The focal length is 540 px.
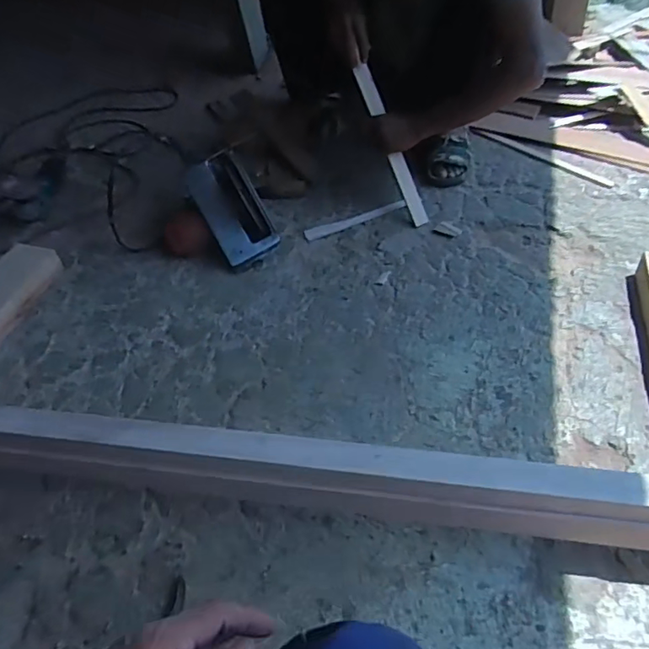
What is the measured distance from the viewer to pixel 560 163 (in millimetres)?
1411

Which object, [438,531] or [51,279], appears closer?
[438,531]

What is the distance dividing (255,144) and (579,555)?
118.9 cm

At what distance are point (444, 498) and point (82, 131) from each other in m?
1.53

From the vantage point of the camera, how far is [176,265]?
123.3 cm

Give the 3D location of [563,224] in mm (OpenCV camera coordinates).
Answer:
(555, -232, 1260)

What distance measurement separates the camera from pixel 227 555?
802 mm

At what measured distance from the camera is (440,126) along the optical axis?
1277 mm

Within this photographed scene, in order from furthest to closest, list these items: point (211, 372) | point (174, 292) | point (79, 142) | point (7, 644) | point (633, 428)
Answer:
point (79, 142) > point (174, 292) > point (211, 372) > point (633, 428) > point (7, 644)

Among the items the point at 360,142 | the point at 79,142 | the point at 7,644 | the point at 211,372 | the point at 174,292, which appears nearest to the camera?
the point at 7,644

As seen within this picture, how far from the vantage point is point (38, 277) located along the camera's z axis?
46.22 inches

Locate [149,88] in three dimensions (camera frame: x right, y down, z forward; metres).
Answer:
(-0.558, -0.752, 1.732)

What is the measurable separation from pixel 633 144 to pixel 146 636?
153.5cm

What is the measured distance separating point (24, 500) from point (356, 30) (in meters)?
1.11

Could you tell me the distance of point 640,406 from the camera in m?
0.92

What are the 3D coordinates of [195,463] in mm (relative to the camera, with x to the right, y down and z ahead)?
(-217, 233, 911)

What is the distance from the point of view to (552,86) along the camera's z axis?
1.56 meters

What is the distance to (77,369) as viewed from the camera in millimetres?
1049

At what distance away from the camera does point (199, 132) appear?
1.76 m

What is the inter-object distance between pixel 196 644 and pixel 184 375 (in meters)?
0.74

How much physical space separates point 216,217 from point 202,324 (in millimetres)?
243

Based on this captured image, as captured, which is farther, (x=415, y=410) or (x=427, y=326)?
(x=427, y=326)

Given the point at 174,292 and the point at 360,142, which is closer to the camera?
the point at 174,292
